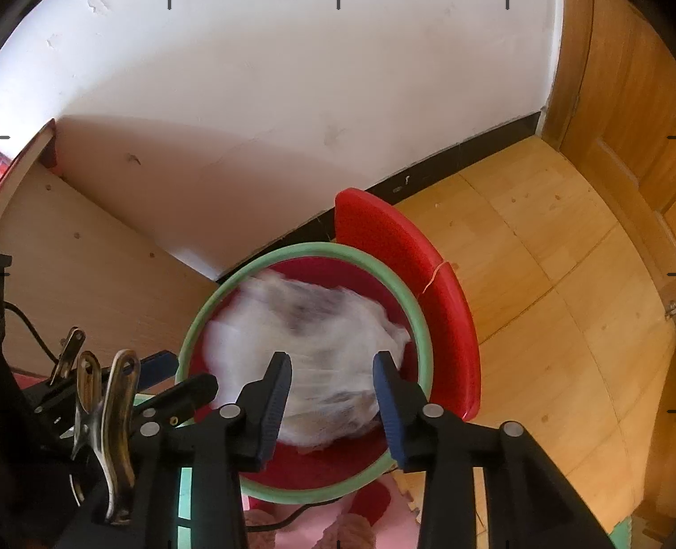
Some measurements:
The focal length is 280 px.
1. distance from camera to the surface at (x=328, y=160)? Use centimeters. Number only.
61.2
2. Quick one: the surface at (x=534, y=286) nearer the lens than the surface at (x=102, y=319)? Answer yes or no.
No.
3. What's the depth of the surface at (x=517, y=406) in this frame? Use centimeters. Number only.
53.0
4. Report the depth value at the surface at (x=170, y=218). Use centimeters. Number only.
52.4
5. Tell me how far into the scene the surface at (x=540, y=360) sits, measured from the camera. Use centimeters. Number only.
55.3
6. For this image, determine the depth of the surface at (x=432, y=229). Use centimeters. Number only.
77.7
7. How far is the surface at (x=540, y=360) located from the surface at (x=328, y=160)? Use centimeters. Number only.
74.3
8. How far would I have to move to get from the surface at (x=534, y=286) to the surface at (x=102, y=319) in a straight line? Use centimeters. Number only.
96.6
